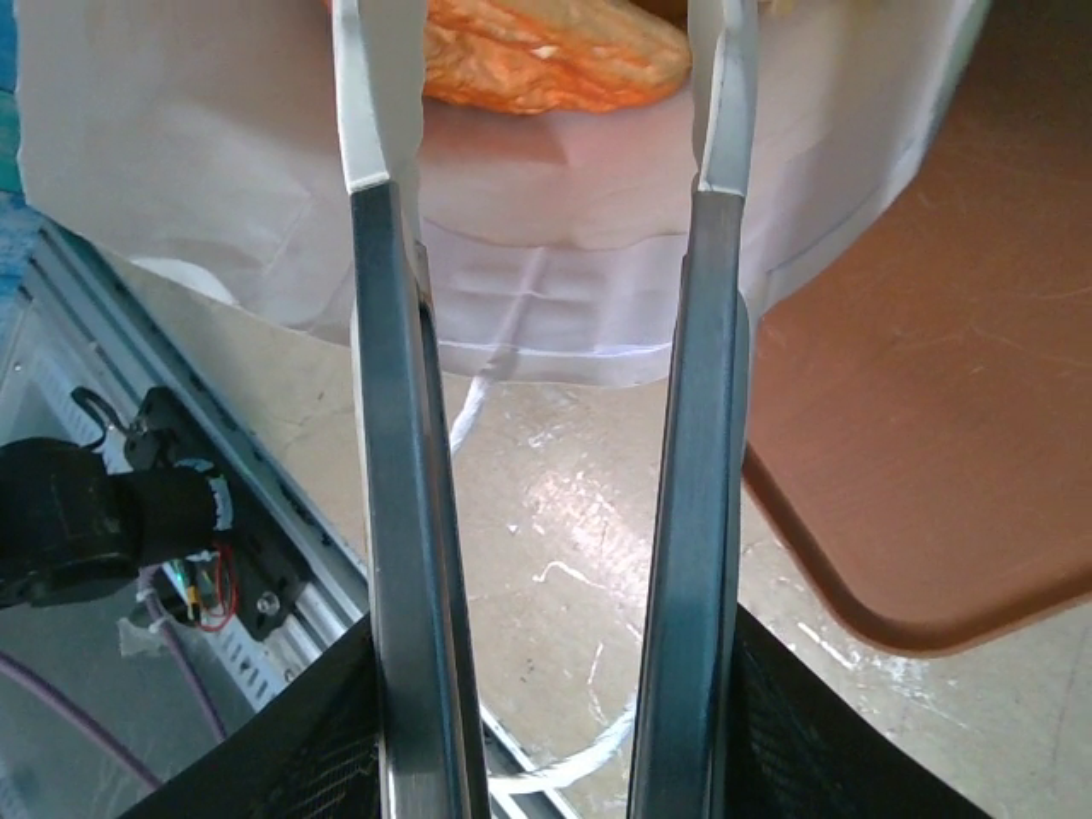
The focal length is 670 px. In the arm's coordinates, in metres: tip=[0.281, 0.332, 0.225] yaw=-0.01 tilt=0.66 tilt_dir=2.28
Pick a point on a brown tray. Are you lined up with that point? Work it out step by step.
Brown tray: at (918, 459)
Where the gripper would land if it went straight down: (556, 633)
Error right in the picture ~ 0.049 m
Error up in the picture ~ 0.009 m
Picture right, in the arm's axes = (cos(yaw), sin(yaw)) = (cos(-0.01), sin(-0.01)) = (1.000, -0.010)
Picture up, in the arm's axes = (-sin(yaw), cos(yaw)) = (0.010, 1.000)
Move = error right * picture right + error up * picture up = 0.049 * (1.000, -0.010) + 0.009 * (0.010, 1.000) = (0.049, 0.009) m
Target = tip + move = (0.281, 0.332) + (0.049, 0.009) = (0.330, 0.341) m
Distance to move = sqrt(0.049**2 + 0.009**2) = 0.050 m
Lined up (within 0.02 m)? 0.050 >= 0.02, so no
